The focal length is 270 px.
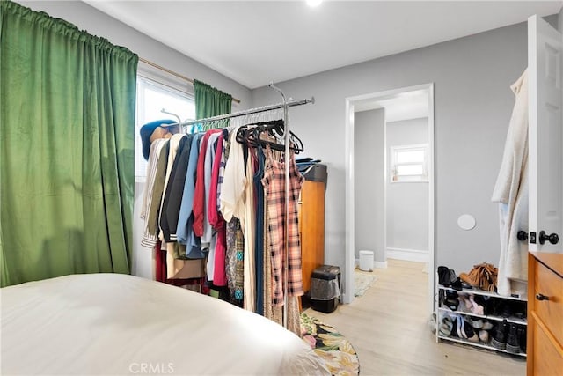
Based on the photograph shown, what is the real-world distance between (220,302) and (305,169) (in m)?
1.87

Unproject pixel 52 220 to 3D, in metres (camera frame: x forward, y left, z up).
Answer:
(1.72, 1.46, -0.21)

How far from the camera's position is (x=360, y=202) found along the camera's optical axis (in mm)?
4770

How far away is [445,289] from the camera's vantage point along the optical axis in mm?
2201

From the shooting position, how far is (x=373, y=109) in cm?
462

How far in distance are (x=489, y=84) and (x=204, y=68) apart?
277 centimetres

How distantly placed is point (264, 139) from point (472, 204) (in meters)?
1.97

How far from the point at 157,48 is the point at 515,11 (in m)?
2.97

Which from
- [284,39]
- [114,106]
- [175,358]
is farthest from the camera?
[284,39]

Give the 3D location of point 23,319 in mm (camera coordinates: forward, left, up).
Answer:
(1035, 991, -503)

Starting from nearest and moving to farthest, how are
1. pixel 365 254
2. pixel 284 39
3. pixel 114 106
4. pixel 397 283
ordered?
pixel 114 106 → pixel 284 39 → pixel 397 283 → pixel 365 254

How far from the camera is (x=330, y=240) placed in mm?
3105

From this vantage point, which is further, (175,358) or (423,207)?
(423,207)

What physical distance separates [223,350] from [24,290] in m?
1.20

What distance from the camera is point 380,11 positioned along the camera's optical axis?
2.06 meters

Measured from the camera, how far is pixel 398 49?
2.64 meters

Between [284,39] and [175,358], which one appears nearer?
[175,358]

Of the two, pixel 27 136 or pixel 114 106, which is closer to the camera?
pixel 27 136

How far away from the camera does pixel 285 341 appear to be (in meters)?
0.89

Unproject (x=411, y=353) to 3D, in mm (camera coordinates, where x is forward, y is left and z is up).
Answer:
(2012, -968, -1234)

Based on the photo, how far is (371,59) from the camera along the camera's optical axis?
2.84m

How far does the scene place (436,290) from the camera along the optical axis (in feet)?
8.06

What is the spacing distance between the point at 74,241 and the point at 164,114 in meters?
1.40
